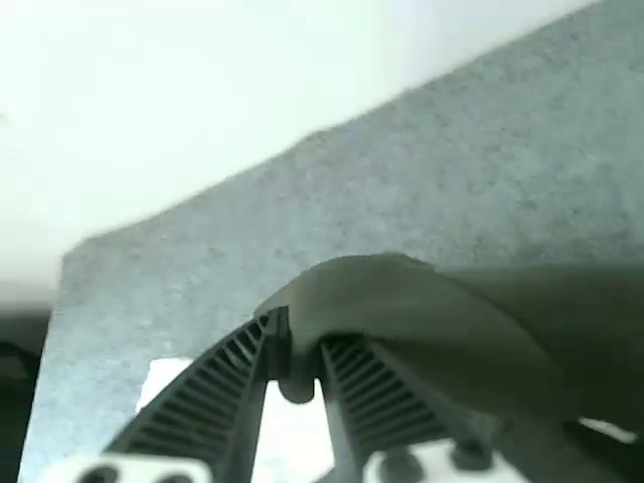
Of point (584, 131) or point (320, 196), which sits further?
point (320, 196)

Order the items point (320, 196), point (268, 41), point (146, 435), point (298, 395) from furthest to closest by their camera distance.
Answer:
point (320, 196), point (268, 41), point (298, 395), point (146, 435)

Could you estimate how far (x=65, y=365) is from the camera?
19.70 inches

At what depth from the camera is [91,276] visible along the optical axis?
21.89 inches

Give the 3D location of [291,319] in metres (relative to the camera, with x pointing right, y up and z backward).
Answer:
(-0.008, -0.021, -0.125)

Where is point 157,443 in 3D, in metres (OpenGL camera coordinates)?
(-0.029, -0.036, -0.081)

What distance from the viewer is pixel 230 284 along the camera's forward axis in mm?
449

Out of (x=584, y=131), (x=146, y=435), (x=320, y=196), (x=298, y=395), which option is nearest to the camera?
(x=146, y=435)

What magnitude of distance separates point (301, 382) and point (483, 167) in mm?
315

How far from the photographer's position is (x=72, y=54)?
385 mm

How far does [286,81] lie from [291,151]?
82 mm

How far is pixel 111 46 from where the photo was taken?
0.386m

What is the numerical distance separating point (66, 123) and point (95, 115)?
3.0 centimetres

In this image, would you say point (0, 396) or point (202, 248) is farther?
point (0, 396)

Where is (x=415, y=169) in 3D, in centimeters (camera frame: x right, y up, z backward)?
(8.7, 6.7, -41.7)

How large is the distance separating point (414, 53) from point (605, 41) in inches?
6.44

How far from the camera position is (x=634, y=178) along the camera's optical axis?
1.072 feet

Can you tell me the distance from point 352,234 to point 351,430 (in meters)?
0.329

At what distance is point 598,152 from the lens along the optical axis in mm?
348

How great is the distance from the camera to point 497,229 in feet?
1.163

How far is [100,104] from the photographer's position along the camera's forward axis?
0.431 metres

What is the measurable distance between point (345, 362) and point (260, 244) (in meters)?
0.356
